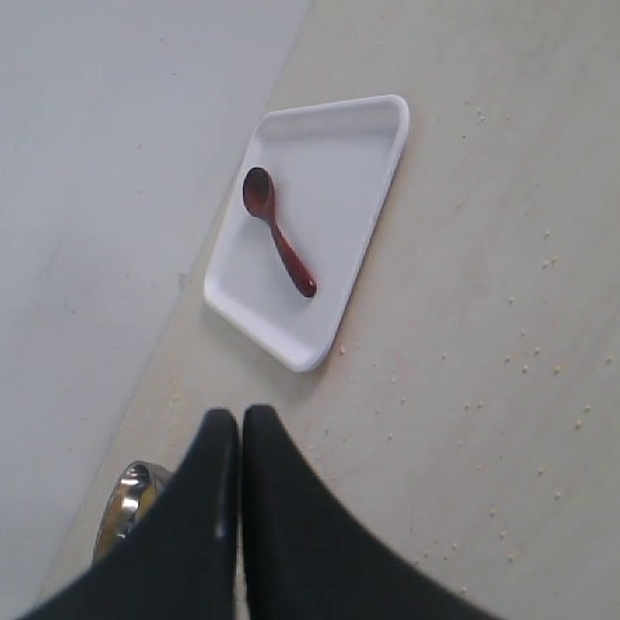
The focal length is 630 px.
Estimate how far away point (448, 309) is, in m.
0.336
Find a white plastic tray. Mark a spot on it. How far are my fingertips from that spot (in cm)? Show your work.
Where the fingertips would meet: at (234, 453), depth: about 12.0 cm
White plastic tray: at (331, 155), depth: about 50.4 cm
Forward = object depth - fingertip depth = 50.4 - 12.0 = 38.4 cm
Right of the fingertips: about 7.5 cm
Down from the fingertips: about -13.3 cm
Total distance = sqrt(forward^2 + right^2 + down^2) = sqrt(38.4^2 + 7.5^2 + (-13.3)^2) = 41.3 cm
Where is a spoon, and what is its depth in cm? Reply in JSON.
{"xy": [258, 186], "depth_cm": 59.1}
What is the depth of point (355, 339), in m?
0.401
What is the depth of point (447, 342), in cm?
33.0
